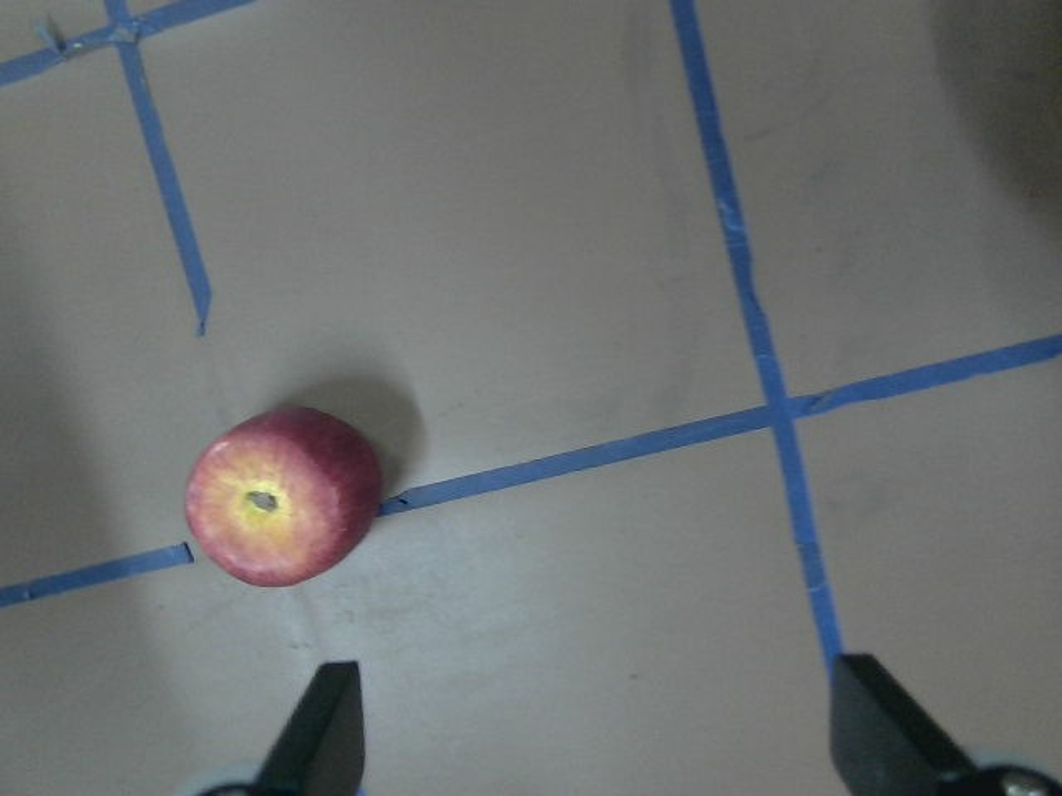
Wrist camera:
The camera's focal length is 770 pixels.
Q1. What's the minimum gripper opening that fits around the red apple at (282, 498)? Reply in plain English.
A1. Something like 7.8 centimeters.

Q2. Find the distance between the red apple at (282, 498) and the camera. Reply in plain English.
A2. Somewhere near 30.3 centimeters.

